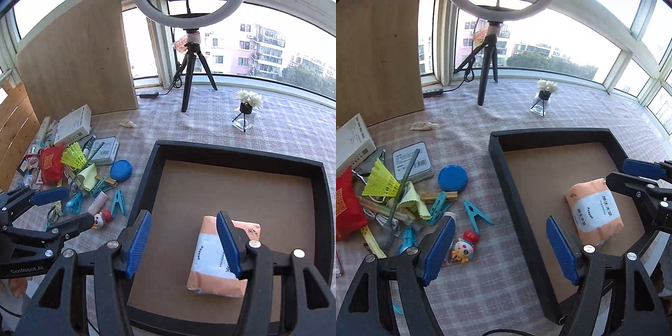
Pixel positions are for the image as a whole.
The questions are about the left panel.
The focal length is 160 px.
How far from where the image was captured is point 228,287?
0.485 feet

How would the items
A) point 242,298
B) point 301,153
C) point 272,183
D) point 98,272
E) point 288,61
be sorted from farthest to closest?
point 288,61 > point 301,153 > point 272,183 > point 242,298 > point 98,272

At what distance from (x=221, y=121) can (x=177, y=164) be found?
0.546 ft

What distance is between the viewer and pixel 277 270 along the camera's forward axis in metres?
0.054

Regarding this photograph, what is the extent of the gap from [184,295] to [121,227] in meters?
0.164

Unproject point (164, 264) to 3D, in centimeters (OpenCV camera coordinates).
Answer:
(-0.8, 15.4, 22.1)

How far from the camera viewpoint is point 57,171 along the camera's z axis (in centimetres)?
32.2

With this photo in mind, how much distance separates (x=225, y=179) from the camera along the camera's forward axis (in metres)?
0.282

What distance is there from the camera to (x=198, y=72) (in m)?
0.471

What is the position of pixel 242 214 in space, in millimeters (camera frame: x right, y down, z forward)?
(124, 78, 241)

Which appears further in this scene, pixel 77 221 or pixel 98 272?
pixel 77 221

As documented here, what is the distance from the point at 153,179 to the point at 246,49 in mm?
491

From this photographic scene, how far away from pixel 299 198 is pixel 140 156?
348 mm

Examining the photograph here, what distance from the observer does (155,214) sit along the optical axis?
0.271 m

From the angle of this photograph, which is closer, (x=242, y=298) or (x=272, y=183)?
(x=242, y=298)

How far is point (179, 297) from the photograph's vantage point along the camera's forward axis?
187 mm

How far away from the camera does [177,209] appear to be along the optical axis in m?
0.270
